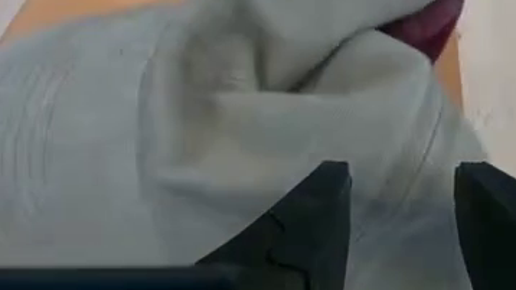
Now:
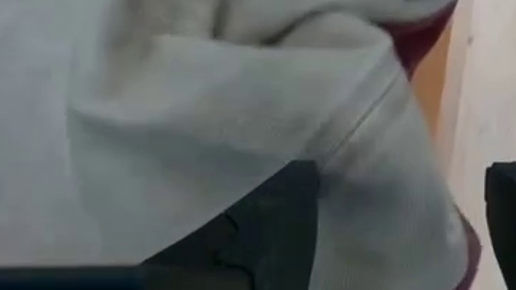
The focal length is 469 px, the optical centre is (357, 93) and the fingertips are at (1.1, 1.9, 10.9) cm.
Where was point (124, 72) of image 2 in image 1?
[198, 137]
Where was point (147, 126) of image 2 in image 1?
[234, 189]
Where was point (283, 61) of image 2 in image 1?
[343, 105]
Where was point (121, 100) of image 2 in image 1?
[202, 165]
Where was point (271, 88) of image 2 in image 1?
[339, 134]
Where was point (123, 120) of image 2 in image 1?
[211, 185]
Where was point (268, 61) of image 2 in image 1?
[329, 107]
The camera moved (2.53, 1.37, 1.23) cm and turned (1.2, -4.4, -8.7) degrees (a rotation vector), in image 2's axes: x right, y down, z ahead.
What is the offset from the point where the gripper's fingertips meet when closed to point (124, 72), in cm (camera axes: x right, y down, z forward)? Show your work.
Same point in image 1: (198, 137)
Lens distortion: small
With the camera's turn undone = (198, 137) rotated by (-1.2, 4.4, 8.7) degrees = (231, 124)
Disparity in x = 231 - 124 = 107 px
Pixels from centre = 231 - 357 = -126 px
Depth = (focal length · move right - pixels from centre · move ahead) / disparity = (469 · 2.53 - (-126) · 1.23) / 107 = (1186.57 - (-154.98)) / 107 = 1341.55 / 107 = 12.5 cm
Right of the camera = (x - centre x) · depth / focal length = (124 - 357) · 12.5 / 469 = -6.2 cm
Down from the camera = (y - centre y) · depth / focal length = (72 - 93) · 12.5 / 469 = -0.6 cm
Offset = (right, down, depth) - fingertips = (-6.2, -0.6, 12.5) - (1.1, 1.9, 10.9) = (-7.3, -2.5, 1.6) cm
Between the fingers? no
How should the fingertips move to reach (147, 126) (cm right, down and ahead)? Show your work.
Same point in image 1: (234, 189)
Lens distortion: small
With the camera's turn undone = (234, 189) rotated by (-1.2, 4.4, 8.7) degrees = (258, 181)
Disparity in x = 258 - 147 = 111 px
Pixels from centre = 258 - 357 = -99 px
Depth = (focal length · move right - pixels from centre · move ahead) / disparity = (469 · 2.53 - (-99) · 1.23) / 111 = (1186.57 - (-121.77)) / 111 = 1308.34 / 111 = 11.8 cm
Right of the camera = (x - centre x) · depth / focal length = (147 - 357) · 11.8 / 469 = -5.3 cm
Down from the camera = (y - centre y) · depth / focal length = (126 - 93) · 11.8 / 469 = 0.8 cm
Offset = (right, down, depth) - fingertips = (-5.3, 0.8, 11.8) - (1.1, 1.9, 10.9) = (-6.4, -1.1, 0.9) cm
Between the fingers? no
